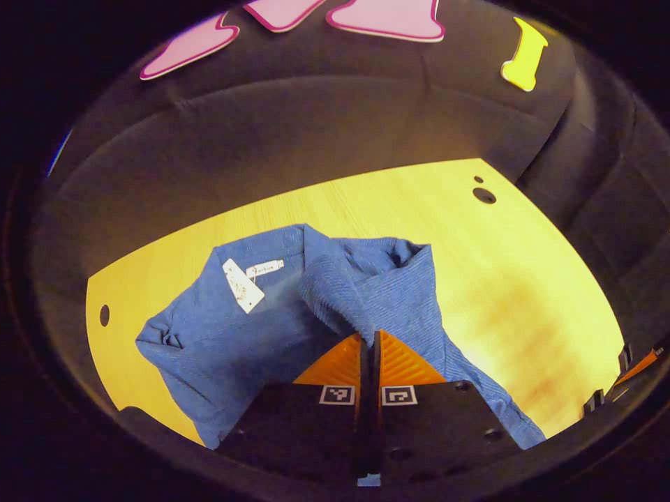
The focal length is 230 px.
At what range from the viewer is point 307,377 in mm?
86

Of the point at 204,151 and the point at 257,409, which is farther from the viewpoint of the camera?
the point at 204,151

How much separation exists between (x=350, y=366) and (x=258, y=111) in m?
0.282

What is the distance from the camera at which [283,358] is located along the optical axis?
218 mm

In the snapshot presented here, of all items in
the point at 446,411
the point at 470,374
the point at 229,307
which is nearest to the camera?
the point at 446,411

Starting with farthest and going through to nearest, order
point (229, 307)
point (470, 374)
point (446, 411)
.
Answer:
1. point (229, 307)
2. point (470, 374)
3. point (446, 411)

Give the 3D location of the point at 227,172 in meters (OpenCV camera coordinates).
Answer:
(-0.150, -0.120, 0.264)

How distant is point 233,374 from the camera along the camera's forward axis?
0.674 feet

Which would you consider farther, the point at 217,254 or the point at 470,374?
the point at 217,254

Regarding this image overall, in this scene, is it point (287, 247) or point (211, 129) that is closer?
point (211, 129)

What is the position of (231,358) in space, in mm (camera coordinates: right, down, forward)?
(-130, 141, 219)

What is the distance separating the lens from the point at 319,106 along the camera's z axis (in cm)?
21.9

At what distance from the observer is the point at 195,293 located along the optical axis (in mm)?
260

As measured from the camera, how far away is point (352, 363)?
9.6cm

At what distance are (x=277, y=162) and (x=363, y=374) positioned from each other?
0.991 ft

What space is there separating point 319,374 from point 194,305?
246mm

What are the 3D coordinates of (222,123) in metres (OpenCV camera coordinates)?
(-0.135, -0.163, 0.191)

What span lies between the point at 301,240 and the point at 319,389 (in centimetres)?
25.2

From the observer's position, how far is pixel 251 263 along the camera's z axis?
11.75 inches

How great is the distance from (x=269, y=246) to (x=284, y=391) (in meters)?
0.257

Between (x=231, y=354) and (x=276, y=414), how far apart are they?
21.1cm

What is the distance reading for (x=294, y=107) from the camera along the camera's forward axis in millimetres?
210

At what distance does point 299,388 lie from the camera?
7.2cm
